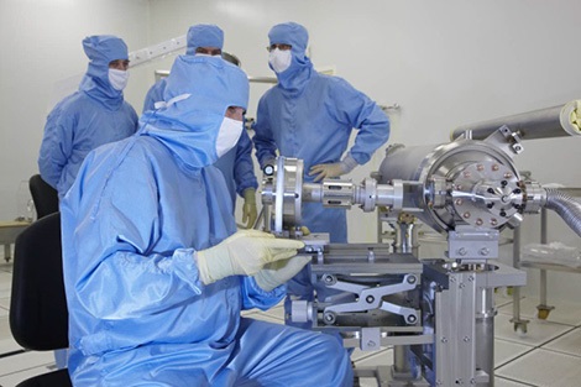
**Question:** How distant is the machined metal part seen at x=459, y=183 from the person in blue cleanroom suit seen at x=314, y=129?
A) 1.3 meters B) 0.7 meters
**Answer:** A) 1.3 meters

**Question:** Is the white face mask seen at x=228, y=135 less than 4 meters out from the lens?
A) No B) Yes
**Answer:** B) Yes

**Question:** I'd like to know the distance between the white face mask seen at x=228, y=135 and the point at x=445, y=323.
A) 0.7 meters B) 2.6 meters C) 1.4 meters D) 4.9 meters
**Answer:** A) 0.7 meters

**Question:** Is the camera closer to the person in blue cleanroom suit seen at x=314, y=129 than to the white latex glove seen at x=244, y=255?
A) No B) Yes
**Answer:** A) No

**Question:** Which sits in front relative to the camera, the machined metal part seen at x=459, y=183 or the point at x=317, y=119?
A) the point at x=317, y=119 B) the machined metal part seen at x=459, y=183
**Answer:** B) the machined metal part seen at x=459, y=183

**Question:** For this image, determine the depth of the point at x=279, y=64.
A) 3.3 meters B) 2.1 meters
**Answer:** A) 3.3 meters

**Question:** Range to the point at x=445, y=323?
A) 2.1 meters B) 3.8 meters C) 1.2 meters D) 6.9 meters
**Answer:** A) 2.1 meters

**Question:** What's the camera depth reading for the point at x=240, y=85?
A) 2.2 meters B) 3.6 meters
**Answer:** A) 2.2 meters

